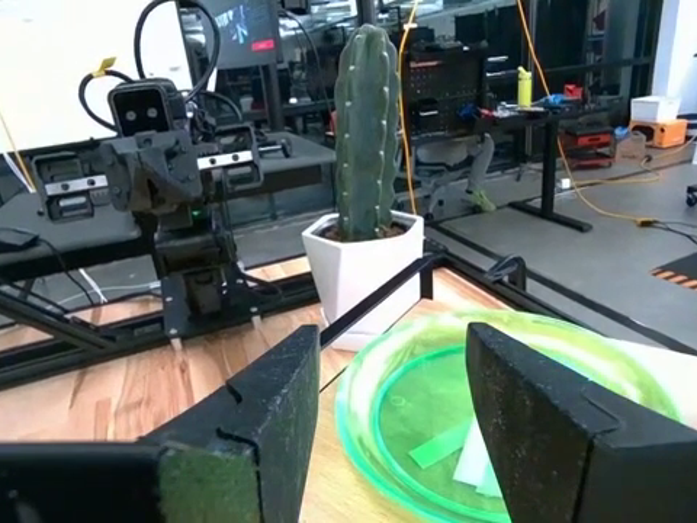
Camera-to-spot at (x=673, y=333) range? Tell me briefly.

Roughly 197.4 cm from the viewpoint.

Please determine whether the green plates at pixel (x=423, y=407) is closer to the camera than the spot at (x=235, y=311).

Yes

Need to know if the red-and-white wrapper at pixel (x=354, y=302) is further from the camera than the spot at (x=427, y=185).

I can't find the red-and-white wrapper in this picture.

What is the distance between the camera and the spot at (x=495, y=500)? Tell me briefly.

I'd say 18.9 cm.

